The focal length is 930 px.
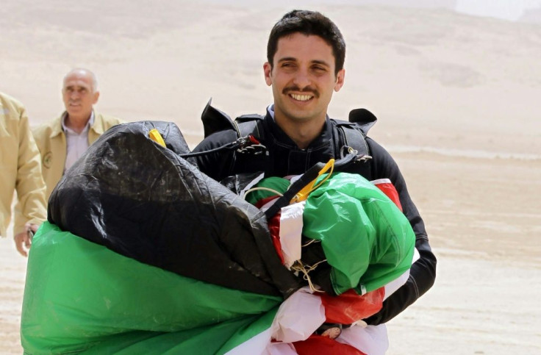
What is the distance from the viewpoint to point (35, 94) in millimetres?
38438

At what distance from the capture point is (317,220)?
8.34 ft

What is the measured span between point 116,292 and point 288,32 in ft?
3.40

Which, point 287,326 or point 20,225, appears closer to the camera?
point 287,326

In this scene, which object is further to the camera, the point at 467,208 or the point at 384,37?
the point at 384,37

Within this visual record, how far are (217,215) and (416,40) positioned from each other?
67.1 meters

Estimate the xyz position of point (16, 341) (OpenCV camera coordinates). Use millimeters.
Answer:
(-1826, 1178, 6664)

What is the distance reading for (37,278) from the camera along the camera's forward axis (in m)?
2.77

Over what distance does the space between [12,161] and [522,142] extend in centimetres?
2954

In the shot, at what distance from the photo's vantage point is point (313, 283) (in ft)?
8.59

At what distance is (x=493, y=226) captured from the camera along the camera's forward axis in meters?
14.0

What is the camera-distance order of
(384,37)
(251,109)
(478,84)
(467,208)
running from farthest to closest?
(384,37), (478,84), (251,109), (467,208)

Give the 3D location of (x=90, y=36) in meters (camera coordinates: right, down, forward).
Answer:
(-11.92, -9.32, 61.22)

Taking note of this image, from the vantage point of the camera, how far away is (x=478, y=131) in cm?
3572

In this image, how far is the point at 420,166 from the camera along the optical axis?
21047 millimetres

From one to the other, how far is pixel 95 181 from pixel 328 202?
2.32 ft

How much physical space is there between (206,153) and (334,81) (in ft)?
1.72

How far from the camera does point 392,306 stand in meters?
2.93

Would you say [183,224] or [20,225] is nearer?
[183,224]

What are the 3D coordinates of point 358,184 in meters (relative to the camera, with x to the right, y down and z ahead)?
(0.25, 0.02, 2.60)

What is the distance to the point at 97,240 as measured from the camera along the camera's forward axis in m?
2.66

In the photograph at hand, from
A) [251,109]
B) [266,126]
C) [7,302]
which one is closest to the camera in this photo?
[266,126]

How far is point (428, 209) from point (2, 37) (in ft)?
152
